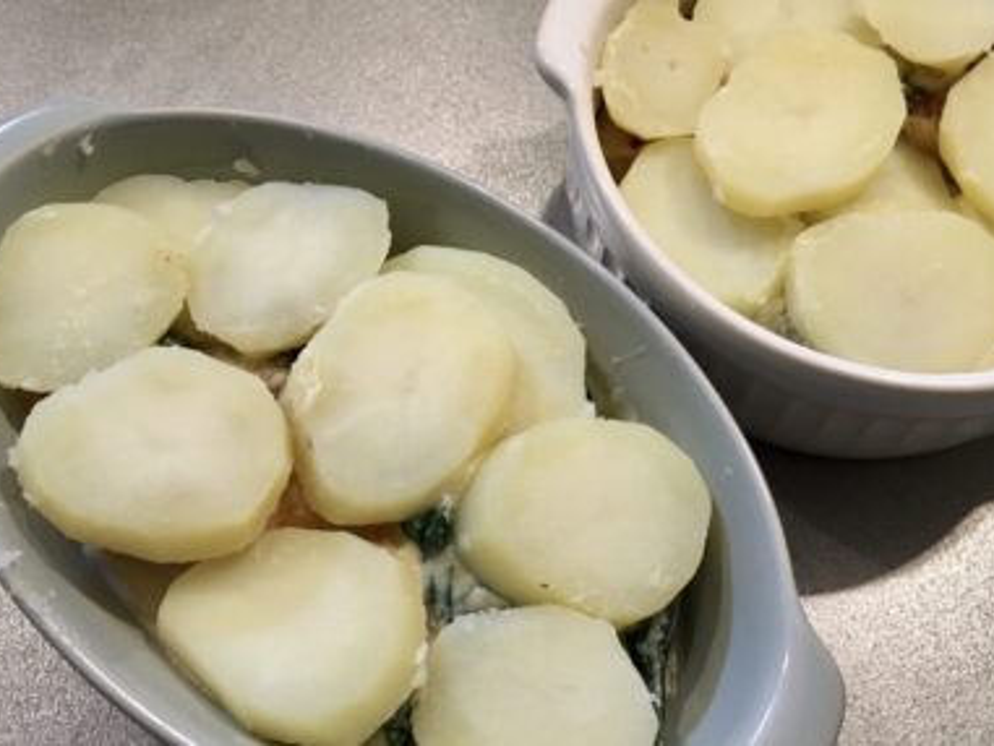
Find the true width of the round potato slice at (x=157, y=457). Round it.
0.06 m
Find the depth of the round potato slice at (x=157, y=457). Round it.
0.49 m
